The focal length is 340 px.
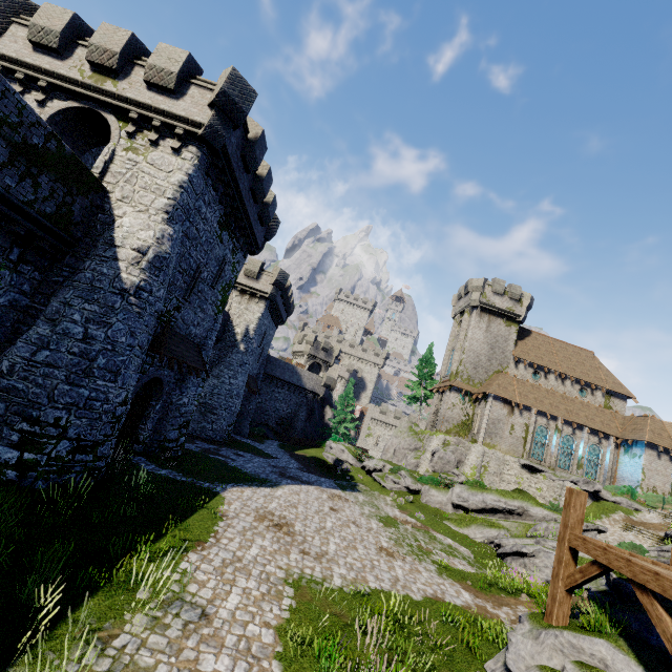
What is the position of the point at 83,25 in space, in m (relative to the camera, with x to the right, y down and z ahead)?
(-10.82, -13.29, 14.39)

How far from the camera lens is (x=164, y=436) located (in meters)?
18.8

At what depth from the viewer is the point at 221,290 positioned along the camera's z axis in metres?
20.8

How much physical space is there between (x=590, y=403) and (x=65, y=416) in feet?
158

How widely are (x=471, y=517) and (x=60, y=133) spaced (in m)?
33.2

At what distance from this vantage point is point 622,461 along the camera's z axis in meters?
35.8

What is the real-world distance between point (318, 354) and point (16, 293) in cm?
4610

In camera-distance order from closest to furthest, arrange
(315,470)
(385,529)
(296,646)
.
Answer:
1. (296,646)
2. (385,529)
3. (315,470)

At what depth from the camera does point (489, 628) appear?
35.3 ft

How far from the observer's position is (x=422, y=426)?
67688 millimetres

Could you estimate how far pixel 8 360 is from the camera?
10.9 meters

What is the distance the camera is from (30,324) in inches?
470

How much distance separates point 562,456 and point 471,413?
32.3 feet

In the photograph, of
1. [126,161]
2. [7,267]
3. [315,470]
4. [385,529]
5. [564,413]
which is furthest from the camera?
[564,413]

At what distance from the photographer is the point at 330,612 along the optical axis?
8680 millimetres

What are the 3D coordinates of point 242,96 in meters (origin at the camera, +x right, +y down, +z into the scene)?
(-3.95, -10.09, 14.13)

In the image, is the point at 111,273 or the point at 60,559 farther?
the point at 111,273

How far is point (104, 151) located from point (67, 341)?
7.91m

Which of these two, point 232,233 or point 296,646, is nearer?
point 296,646

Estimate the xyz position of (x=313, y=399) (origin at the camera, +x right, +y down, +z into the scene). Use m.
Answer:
(-3.47, 9.77, 51.69)

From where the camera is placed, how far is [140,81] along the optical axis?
14.0 meters

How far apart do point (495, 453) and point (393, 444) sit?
46.5ft

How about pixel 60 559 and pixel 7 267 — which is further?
pixel 7 267
